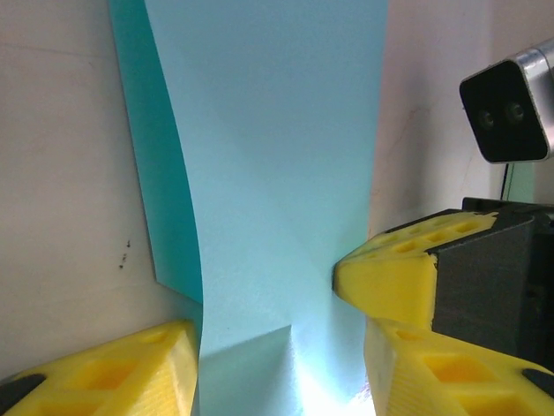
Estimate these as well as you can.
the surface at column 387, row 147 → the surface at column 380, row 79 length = 3 cm.
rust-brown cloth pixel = Not visible.
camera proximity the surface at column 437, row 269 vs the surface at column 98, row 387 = The surface at column 98, row 387.
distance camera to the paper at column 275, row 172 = 11 cm.
